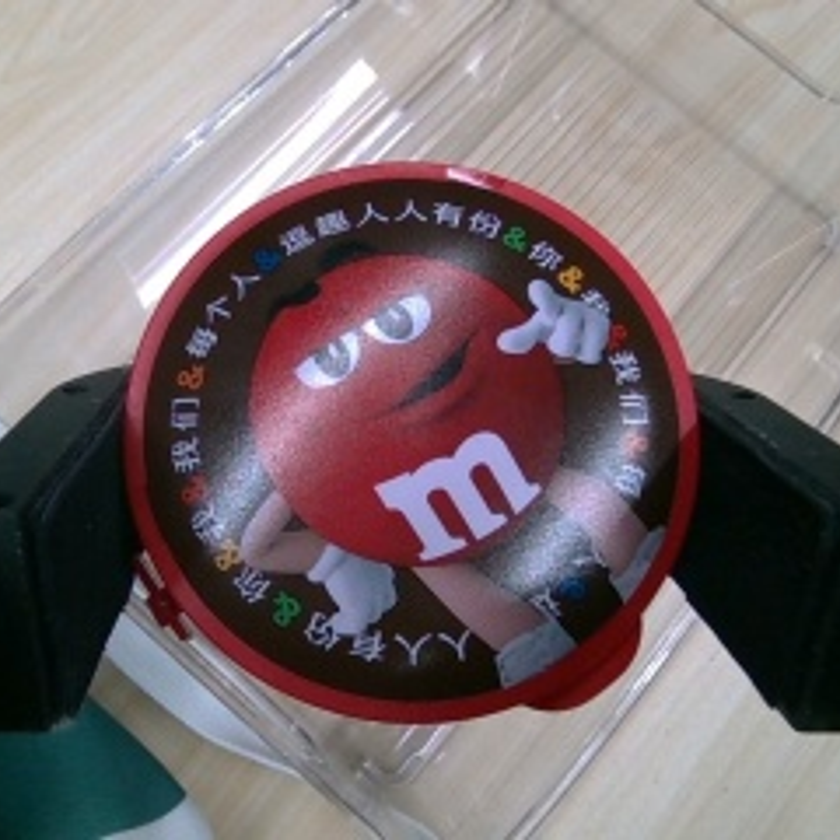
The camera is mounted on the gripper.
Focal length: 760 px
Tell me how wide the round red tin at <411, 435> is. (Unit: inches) 2.4 inches
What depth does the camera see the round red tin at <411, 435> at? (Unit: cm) 7.7 centimeters
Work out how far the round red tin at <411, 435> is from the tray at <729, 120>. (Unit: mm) 274 millimeters
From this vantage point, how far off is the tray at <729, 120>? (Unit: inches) 11.2 inches
